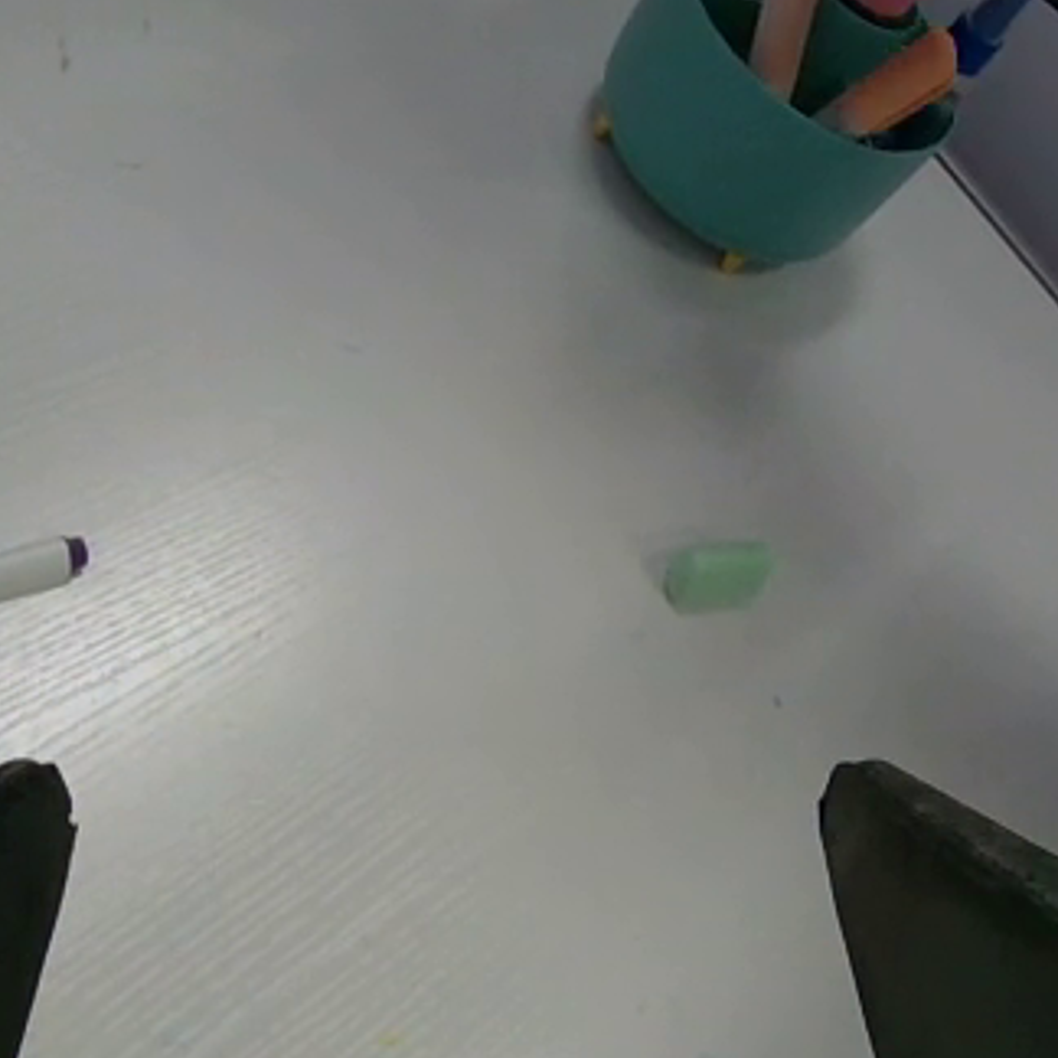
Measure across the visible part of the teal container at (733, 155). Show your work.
True span ~ 14.0 cm
Edges: (641, 0), (891, 195)
Span in the image = sqrt((891 - 641)**2 + (195 - 0)**2) = 317 px
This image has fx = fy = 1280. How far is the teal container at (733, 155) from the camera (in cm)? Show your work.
Distance from the camera = focal length * true span / span in the image = 1280 * 14.0 / 317 = 56.5 cm
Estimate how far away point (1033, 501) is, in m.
0.641
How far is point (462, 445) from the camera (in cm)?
49.5
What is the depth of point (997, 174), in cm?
78.5
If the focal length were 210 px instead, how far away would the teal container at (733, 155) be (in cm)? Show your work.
Distance from the camera = focal length * true span / span in the image = 210 * 14.0 / 317 = 9.3 cm
